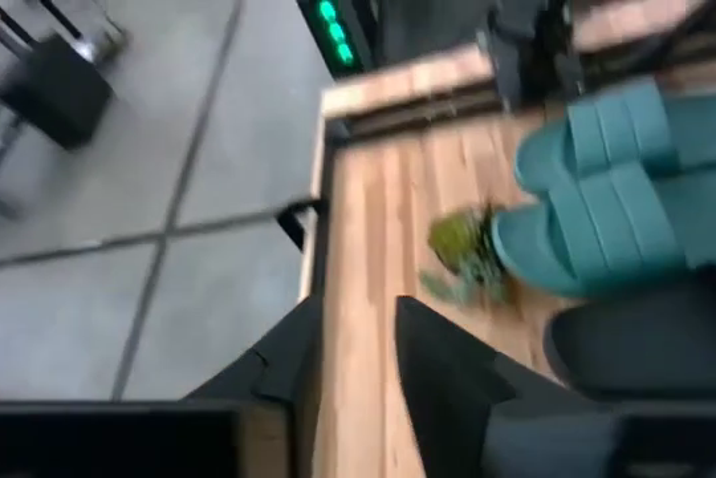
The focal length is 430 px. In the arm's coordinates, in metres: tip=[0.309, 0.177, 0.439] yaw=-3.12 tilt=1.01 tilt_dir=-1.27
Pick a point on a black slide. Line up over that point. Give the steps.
Black slide: pixel (653, 344)
Going straight down, the gripper lands: below the picture
Offset right in the picture: about 0.133 m
Offset up in the picture: about 0.072 m
Picture right, in the arm's axes = (cos(yaw), sin(yaw)) = (cos(-3.12), sin(-3.12)) = (-1.000, -0.022)
Picture up, in the arm's axes = (-sin(yaw), cos(yaw)) = (0.022, -1.000)
Move = offset right * picture right + offset up * picture up = 0.133 * (-1.000, -0.022) + 0.072 * (0.022, -1.000) = (-0.131, -0.075) m
New position = tip + move = (0.309, 0.177) + (-0.131, -0.075) = (0.178, 0.102) m
Distance to move = sqrt((-0.131)^2 + (-0.075)^2) = 0.151 m
Lined up before the move (within 0.02 m)? 0.151 >= 0.02, so no
